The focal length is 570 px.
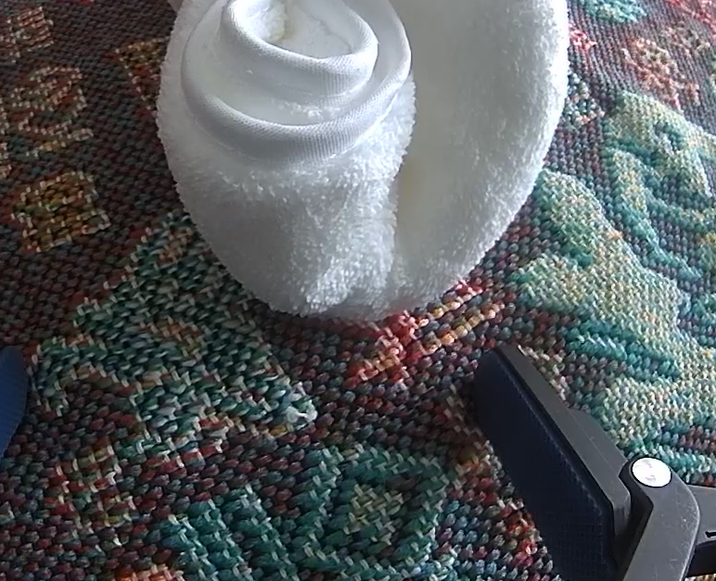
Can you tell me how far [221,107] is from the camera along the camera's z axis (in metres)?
0.076

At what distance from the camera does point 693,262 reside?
147 mm

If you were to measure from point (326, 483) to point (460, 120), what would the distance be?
7.2cm

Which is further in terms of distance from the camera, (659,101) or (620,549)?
(659,101)

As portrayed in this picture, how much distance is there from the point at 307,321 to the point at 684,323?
0.101 m

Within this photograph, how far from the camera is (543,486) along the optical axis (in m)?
0.090

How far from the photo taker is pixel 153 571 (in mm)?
95

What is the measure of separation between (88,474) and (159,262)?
5.0 centimetres

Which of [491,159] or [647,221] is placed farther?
[647,221]

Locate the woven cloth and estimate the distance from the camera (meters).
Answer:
(157,503), 0.101 meters

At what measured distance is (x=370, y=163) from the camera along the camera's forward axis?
3.29 inches

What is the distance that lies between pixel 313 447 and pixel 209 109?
0.222 feet

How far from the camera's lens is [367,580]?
0.328 ft

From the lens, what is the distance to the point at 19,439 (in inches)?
3.96

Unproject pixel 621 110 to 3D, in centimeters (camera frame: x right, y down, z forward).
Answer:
(8.9, -5.3, 16.7)

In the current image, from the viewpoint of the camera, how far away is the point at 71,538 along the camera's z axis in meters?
0.095

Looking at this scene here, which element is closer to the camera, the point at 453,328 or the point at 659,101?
the point at 453,328

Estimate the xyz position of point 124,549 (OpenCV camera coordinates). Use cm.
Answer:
(-4.1, 5.2, 9.6)
